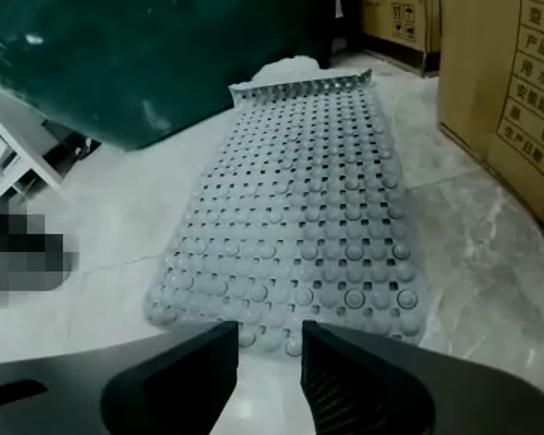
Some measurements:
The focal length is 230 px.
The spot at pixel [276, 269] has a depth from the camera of 27.1 centimetres.
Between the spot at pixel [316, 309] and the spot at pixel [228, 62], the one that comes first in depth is the spot at pixel [316, 309].
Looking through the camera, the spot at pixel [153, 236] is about 38.1 centimetres away.
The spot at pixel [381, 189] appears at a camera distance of 29.7 centimetres.
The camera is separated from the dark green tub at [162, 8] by 36.3 centimetres.
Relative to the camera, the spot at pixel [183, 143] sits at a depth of 58.5 centimetres.
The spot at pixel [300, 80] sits 47.7 centimetres from the camera.
